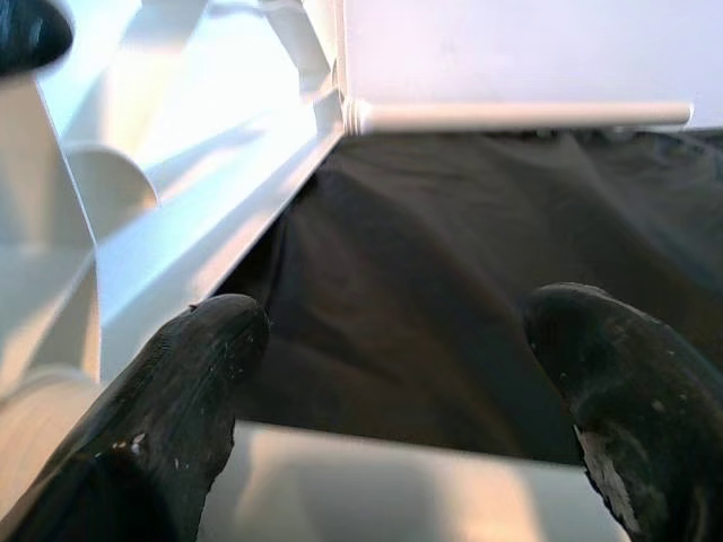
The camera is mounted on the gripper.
Could you estimate how far the surface at (613,174) is from the camera?
[a] 92.8cm
[b] 191.1cm
[c] 45.0cm
[d] 393.8cm
c
Could you estimate how far the surface at (445,41) is from the camera?
[a] 114.2cm
[b] 59.0cm
b
Could you estimate how far the surface at (310,318) is from the camera?
[a] 91.0cm
[b] 45.0cm
[c] 22.2cm
c
Could you estimate how far the surface at (638,481) is from the camera?
[a] 6.6cm
[b] 13.5cm
[c] 3.2cm
a
Could you estimate how far the surface at (600,452) is from the camera?
[a] 7.4cm
[b] 1.8cm
[c] 3.7cm
[d] 0.9cm
a
